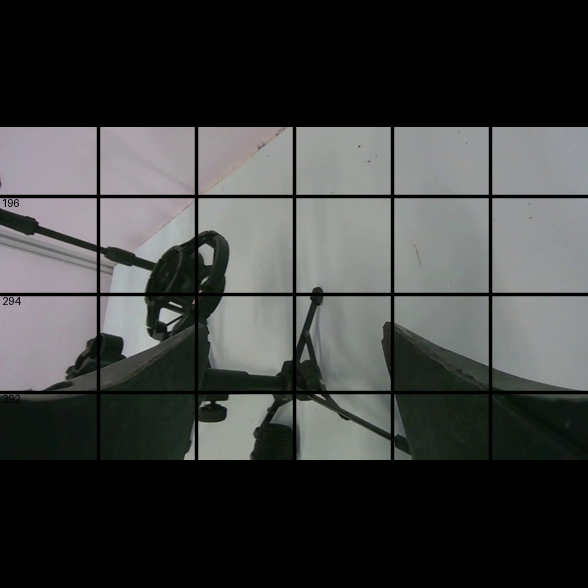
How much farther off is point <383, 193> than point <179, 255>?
116 millimetres
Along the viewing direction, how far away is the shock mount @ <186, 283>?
218 millimetres
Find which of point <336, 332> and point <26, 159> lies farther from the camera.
Point <26, 159>
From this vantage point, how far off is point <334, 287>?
358 millimetres
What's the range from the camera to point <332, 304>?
354 millimetres
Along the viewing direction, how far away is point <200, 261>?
235 millimetres
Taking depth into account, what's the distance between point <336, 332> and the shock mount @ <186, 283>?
183 millimetres
